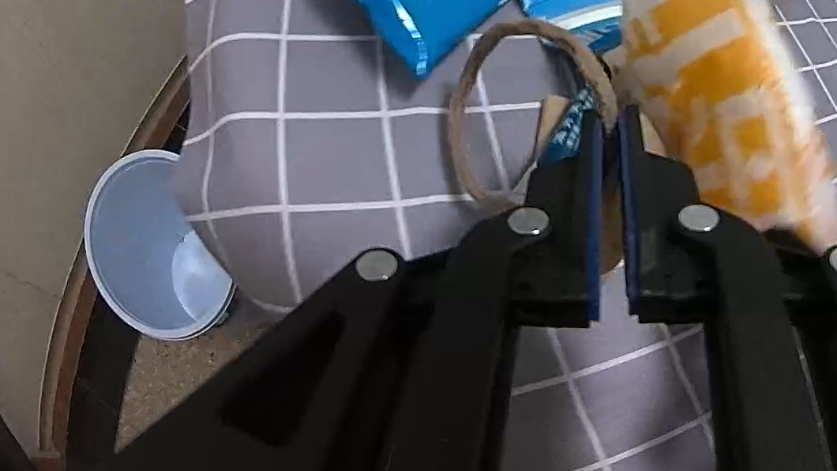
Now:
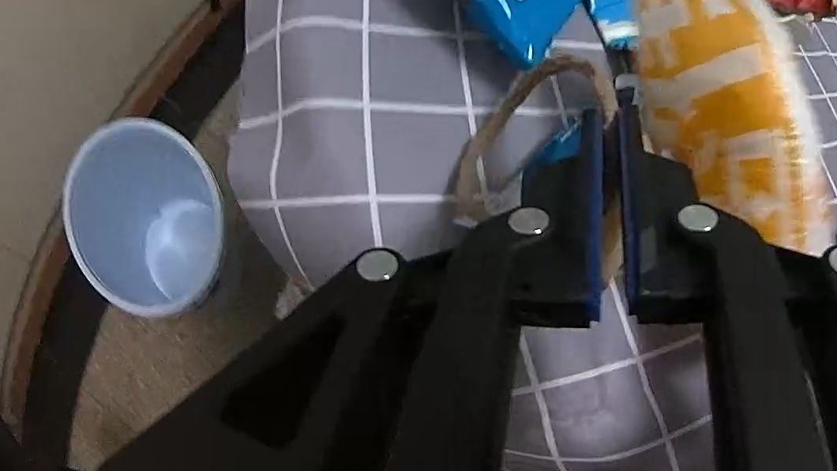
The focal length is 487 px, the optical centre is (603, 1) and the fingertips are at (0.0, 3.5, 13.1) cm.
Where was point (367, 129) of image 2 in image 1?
[280, 140]
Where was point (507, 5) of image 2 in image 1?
[400, 3]
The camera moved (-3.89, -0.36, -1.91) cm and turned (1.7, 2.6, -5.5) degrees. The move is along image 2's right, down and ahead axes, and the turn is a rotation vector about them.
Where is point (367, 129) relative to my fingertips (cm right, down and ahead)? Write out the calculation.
In image 1: (280, 140)
Lens distortion: too large to triangulate
Depth ~ 14.5 cm
Right of the camera ~ -7.9 cm
Down from the camera ~ 4.3 cm
Offset = (right, down, depth) - fingertips = (-7.9, 4.3, 14.5) - (0.0, 3.5, 13.1) = (-7.9, 0.8, 1.4) cm
Between the fingers? no
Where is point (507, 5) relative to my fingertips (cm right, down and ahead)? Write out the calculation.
In image 1: (400, 3)
Lens distortion: small
Corrected for the turn = (400, 3) rotated by (-1.7, -2.6, 5.5) degrees = (374, -3)
Disparity in x = 374 - 507 = -133 px
Pixels from centre = 374 - 603 = -229 px
Depth = (focal length * move right - pixels from centre * move ahead) / disparity = (487 * (-3.89) - (-229) * (-1.91)) / (-133) = (-1894.43 - 437.39) / (-133) = -2331.82 / (-133) = 17.5 cm
Right of the camera = (x - centre x) * depth / focal length = (507 - 603) * 17.5 / 487 = -3.4 cm
Down from the camera = (y - centre y) * depth / focal length = (5 - 1) * 17.5 / 487 = 0.1 cm
Offset = (right, down, depth) - fingertips = (-3.4, 0.1, 17.5) - (0.0, 3.5, 13.1) = (-3.4, -3.4, 4.4) cm
Between the fingers? no
